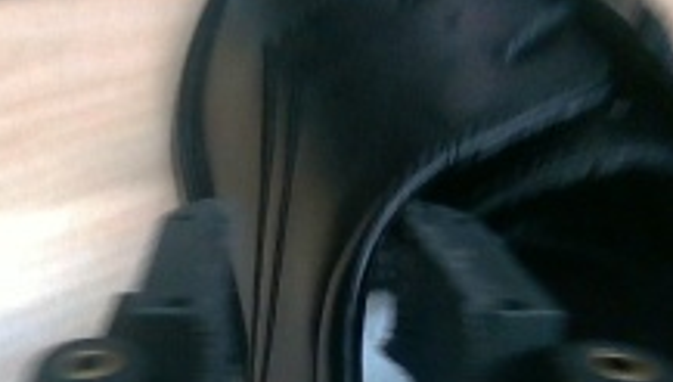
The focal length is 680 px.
Estimate depth: the point at (17, 358).
(1) 28.0 cm (2) 8.4 cm (3) 15.4 cm
=> 3
As seen in the photo, which lies farther from the camera: the point at (88, 69) or the point at (482, 85)?
(1) the point at (88, 69) (2) the point at (482, 85)
=> 1
How distant is the point at (621, 253) from the point at (482, 85)?
(1) 5.8 cm (2) 9.5 cm (3) 3.5 cm
=> 3
depth of the point at (417, 361)
(1) 68.1 cm (2) 18.2 cm (3) 9.4 cm (4) 35.2 cm
=> 3
From where this photo was taken, how far away is the point at (621, 253)?
(1) 5.8 cm (2) 3.0 cm (3) 11.4 cm (4) 1.5 cm
=> 3
depth of the point at (125, 94)
(1) 43.4 cm (2) 20.7 cm
=> 2
Could you work out the distance between the point at (125, 94) and the point at (417, 361)?
(1) 8.1 cm (2) 27.0 cm (3) 14.7 cm (4) 4.4 cm
=> 3
What is the distance between the camera and the point at (308, 79)?
(1) 53.5 cm (2) 26.3 cm (3) 6.3 cm (4) 12.9 cm
=> 4
